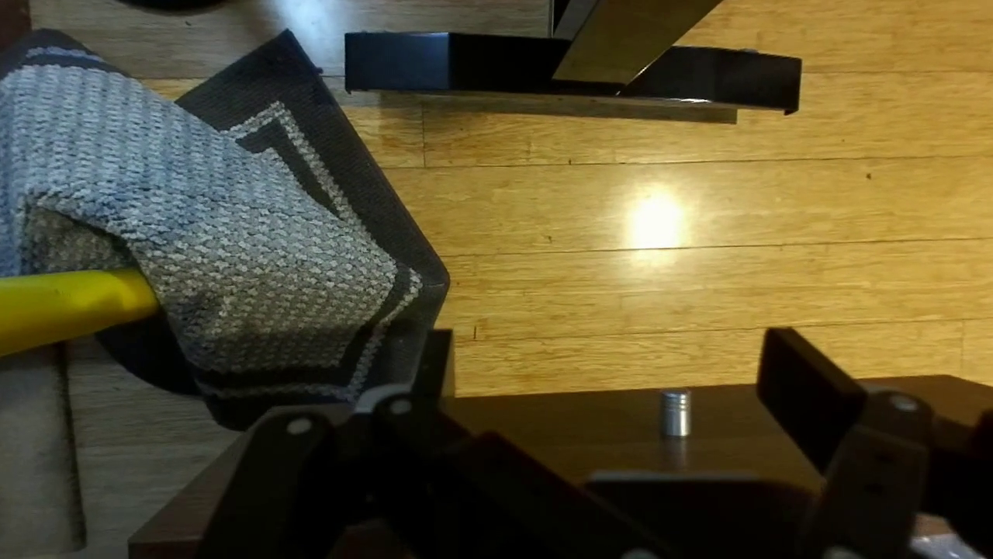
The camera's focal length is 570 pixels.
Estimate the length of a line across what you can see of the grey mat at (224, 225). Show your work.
Actual span ≈ 54.0 cm
Edge pixels: (224, 68), (224, 426)
Span in the image = 426 - 68 = 358 px
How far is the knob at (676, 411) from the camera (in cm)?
21.4
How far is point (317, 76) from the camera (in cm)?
86.5
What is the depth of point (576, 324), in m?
0.902
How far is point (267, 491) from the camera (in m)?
0.091
